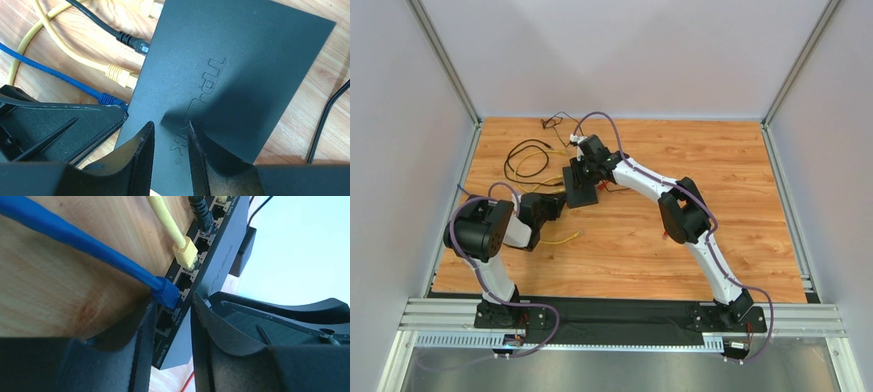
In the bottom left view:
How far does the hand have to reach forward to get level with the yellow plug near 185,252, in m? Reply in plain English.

Along the tool axis, the yellow plug near 185,252 sits beyond the tool tip by 0.014 m.

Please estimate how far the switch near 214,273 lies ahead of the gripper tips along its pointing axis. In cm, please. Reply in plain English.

The axial distance from the jaws to the switch near 214,273 is 3.1 cm.

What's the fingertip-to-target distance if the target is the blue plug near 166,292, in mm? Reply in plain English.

The gap from the gripper tips to the blue plug near 166,292 is around 23 mm.

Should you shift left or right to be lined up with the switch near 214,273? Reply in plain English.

Relative to my fingers, the switch near 214,273 is on my right.

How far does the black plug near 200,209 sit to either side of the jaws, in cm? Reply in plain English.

For the fingers to line up with the black plug near 200,209, the hand should shift 1.7 cm to the right.

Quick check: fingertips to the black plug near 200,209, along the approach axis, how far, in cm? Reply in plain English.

The fingertips would come level with the black plug near 200,209 after a forward move of 3.6 cm.

